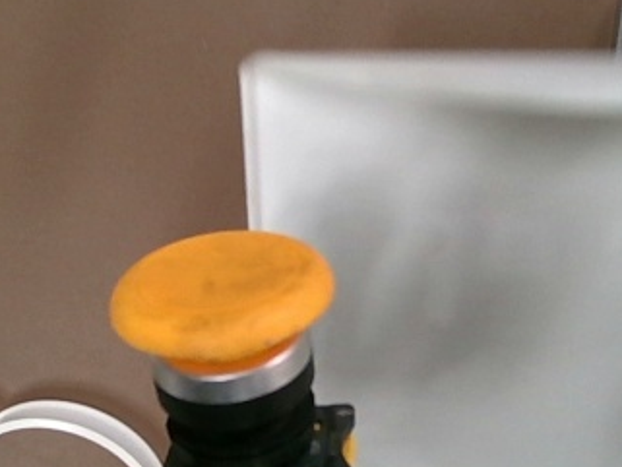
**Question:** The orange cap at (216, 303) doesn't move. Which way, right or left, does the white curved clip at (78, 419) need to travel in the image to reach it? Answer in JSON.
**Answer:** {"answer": "right"}

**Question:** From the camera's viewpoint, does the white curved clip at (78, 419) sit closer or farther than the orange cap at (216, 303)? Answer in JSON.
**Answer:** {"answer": "farther"}

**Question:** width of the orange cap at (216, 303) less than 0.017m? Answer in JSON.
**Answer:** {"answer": false}

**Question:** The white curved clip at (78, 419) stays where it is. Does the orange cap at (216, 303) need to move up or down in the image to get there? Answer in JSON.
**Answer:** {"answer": "down"}

